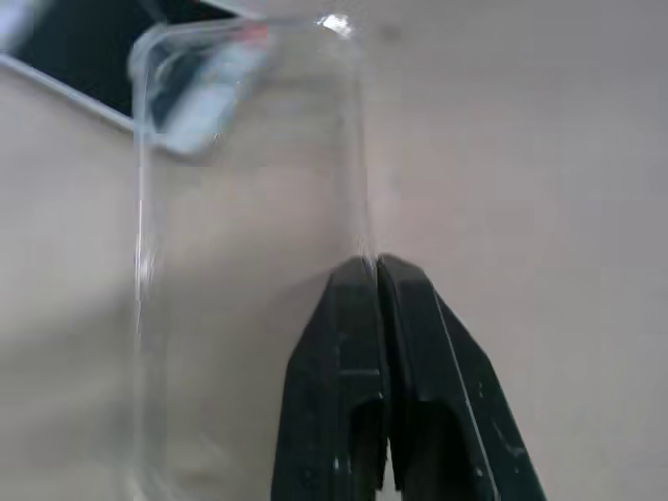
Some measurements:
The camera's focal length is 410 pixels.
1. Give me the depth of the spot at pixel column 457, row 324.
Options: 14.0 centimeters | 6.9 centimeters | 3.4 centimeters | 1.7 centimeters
6.9 centimeters
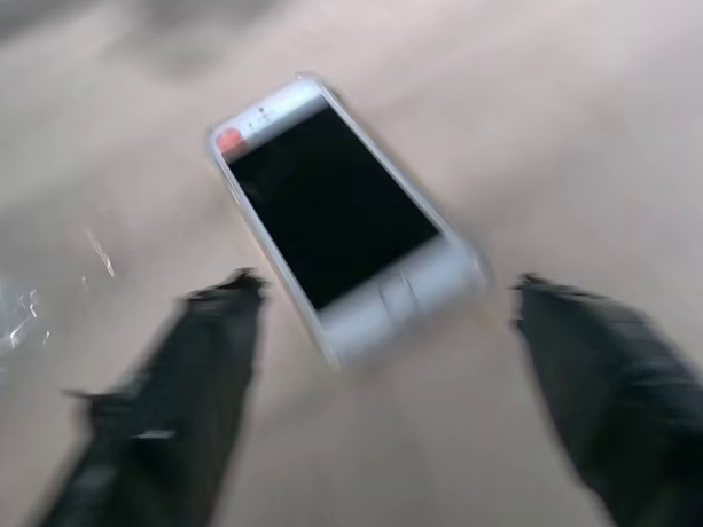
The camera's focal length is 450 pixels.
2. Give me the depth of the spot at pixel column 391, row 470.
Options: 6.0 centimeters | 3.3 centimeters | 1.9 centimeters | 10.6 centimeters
10.6 centimeters
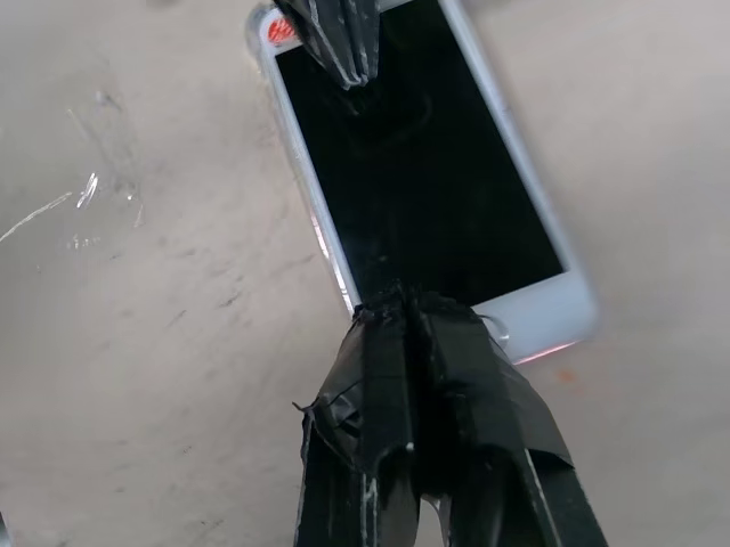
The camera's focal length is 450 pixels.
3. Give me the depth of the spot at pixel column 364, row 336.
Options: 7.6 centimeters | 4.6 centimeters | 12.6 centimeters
7.6 centimeters
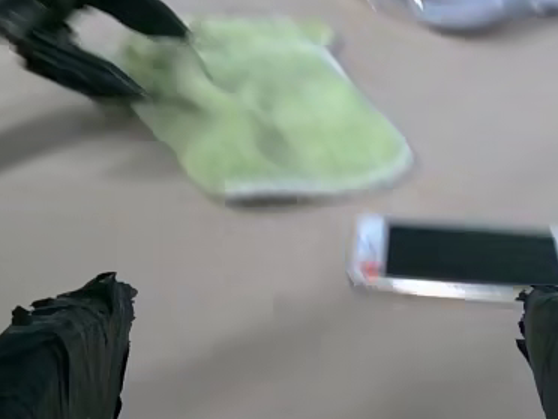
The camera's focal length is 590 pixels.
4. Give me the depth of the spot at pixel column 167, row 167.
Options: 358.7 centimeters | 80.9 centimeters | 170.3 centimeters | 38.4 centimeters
38.4 centimeters
